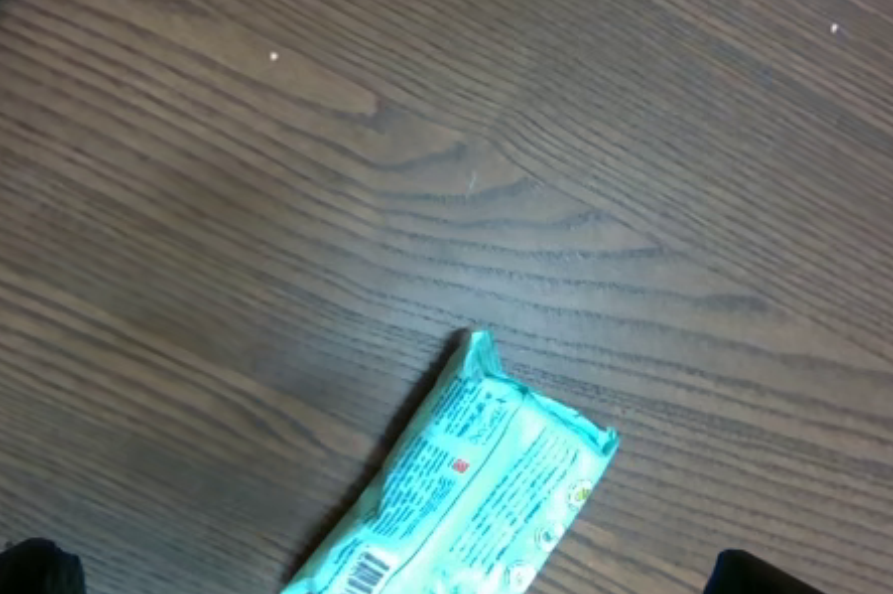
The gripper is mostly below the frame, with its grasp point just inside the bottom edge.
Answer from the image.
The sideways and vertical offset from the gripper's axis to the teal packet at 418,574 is 1.2 centimeters to the right and 11.3 centimeters down.
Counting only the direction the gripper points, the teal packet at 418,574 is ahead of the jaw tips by 11.3 centimeters.
